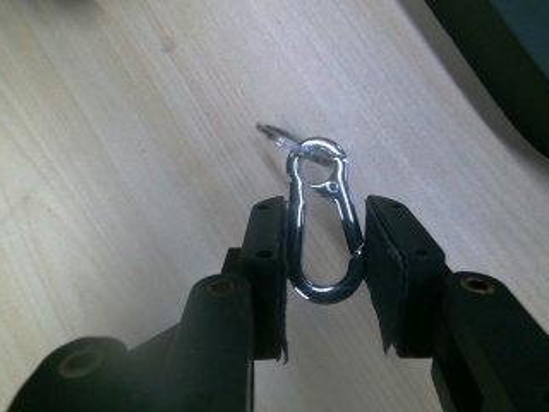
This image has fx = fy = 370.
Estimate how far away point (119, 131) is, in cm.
14.4
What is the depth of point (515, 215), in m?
0.130
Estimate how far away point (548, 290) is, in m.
0.129
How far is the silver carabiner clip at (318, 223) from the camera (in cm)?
10.7
